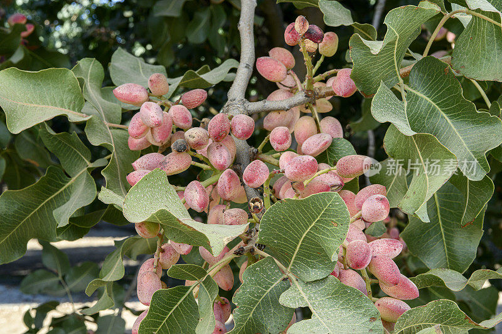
**Give me the range from the camera to the unripe pistachio at x=401, y=289. A rough figure will do.**
0.37 metres.

**Which one is deeper in the image, the thick branch at x=288, y=101 or the green leaf at x=174, y=215?**
The thick branch.

**What's the distance to the surface at x=16, y=99 from the camera position? A rough figure will do.**
0.44 metres.

**Work out how far the surface at x=222, y=135 is from the camera's viewpoint. A rough figure will do.**
0.41 metres.

**How far does the camera sit from the surface at x=288, y=81? A rough figure will do.**
0.49 metres.

**In this picture, how far from the camera is the surface at x=501, y=56? A rough figure will do.**
0.41 metres.

**The unripe pistachio at x=401, y=289 and the thick branch at x=288, y=101: distance? A rough figure will do.**
0.15 metres.

